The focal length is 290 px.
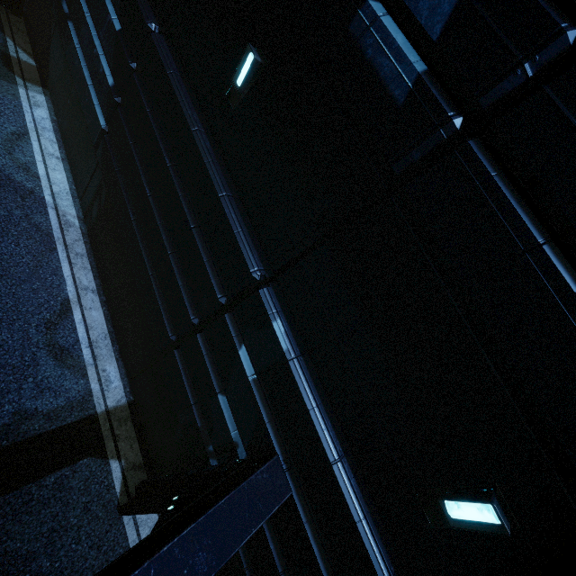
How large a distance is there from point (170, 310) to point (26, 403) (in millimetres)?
3903

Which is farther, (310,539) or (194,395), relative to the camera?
(194,395)

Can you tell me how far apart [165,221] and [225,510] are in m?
5.35

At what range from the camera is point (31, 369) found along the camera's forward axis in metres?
6.70

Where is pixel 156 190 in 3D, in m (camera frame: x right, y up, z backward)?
(-2.83, 2.10, -6.19)

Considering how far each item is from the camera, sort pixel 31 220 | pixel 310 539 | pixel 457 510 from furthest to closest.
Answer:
pixel 31 220
pixel 310 539
pixel 457 510

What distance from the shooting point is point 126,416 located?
7.59 m

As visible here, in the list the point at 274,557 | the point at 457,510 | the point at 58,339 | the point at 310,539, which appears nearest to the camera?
the point at 457,510

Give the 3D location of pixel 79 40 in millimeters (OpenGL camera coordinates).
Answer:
(-5889, 7009, -8141)

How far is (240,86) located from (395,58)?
8.51ft

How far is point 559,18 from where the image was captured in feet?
7.86

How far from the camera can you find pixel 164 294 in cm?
623

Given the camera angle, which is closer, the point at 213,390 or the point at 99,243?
the point at 213,390

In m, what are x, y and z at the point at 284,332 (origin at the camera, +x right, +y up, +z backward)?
(-0.05, -0.68, -4.40)

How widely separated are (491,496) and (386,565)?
70.6 inches

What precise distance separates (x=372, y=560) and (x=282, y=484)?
1.42m

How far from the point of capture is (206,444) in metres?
5.66

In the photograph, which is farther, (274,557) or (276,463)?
(274,557)

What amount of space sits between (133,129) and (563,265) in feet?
26.3

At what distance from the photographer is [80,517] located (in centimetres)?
614

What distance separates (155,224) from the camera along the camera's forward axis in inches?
248

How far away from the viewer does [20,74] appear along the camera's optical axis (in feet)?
33.2

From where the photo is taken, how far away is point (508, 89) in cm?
265
